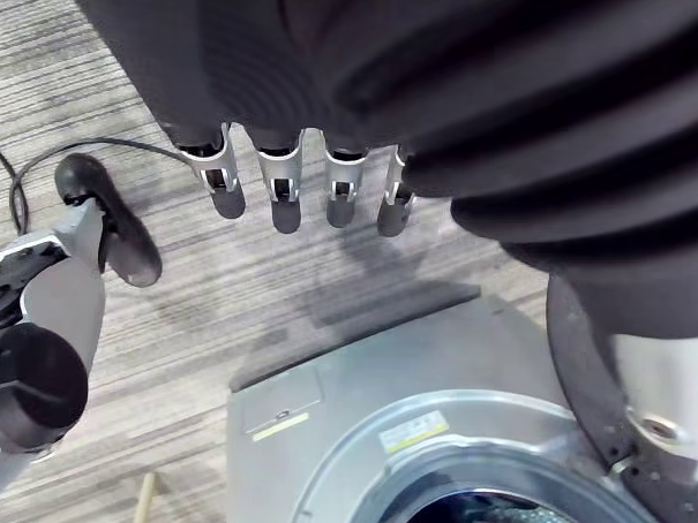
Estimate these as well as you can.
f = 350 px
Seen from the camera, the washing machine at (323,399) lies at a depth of 54.3 cm.
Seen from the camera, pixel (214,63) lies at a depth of 7.6 cm.
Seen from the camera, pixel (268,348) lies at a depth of 68.7 cm.
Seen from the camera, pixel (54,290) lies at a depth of 28.7 cm.
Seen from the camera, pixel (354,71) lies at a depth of 6.8 cm.
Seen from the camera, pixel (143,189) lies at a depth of 51.1 cm.
